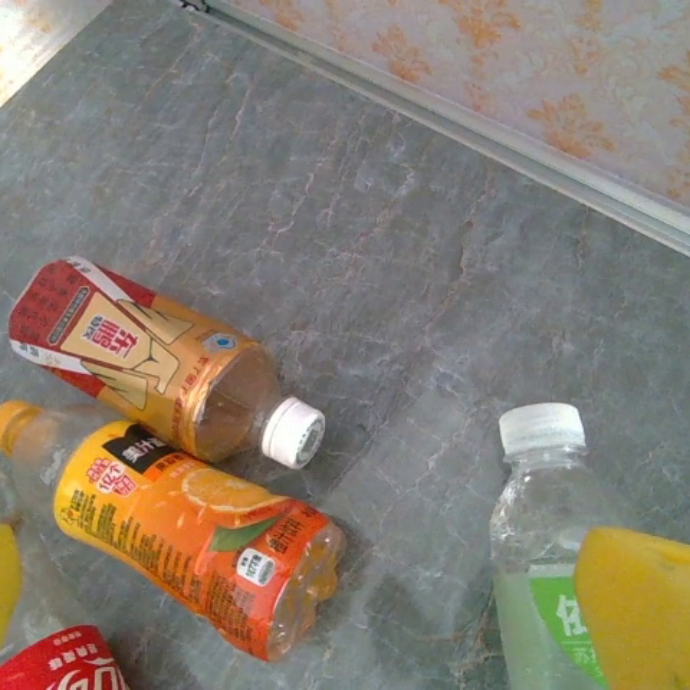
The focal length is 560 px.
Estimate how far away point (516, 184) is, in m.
0.318
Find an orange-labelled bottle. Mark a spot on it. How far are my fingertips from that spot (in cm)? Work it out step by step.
Where the fingertips would meet: pixel (298, 551), depth ≈ 9.3 cm
Orange-labelled bottle: pixel (247, 554), depth ≈ 21.8 cm
Ahead = object depth - fingertip depth = 21.8 - 9.3 = 12.5 cm
Right of the fingertips ≈ -1.9 cm
Down from the fingertips ≈ 4.8 cm
Total distance = √(ahead² + right² + down²) = √(12.5² + (-1.9)² + 4.8²) = 13.5 cm
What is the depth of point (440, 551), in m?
0.256
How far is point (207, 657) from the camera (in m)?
0.269
